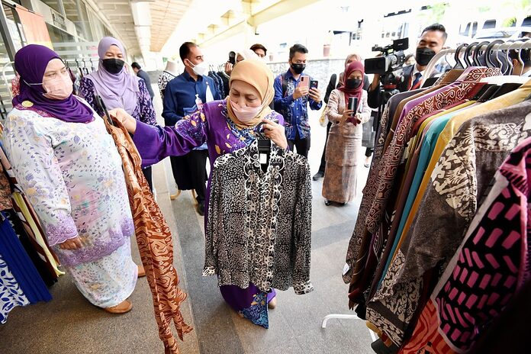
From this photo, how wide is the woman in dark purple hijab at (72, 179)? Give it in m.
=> about 0.625 m
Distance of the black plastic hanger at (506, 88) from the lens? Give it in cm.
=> about 134.0 cm
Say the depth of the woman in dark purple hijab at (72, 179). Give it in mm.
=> about 1945 mm
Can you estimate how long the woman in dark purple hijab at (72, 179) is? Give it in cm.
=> about 176.1 cm
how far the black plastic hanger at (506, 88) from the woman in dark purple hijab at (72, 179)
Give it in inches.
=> about 94.0 in
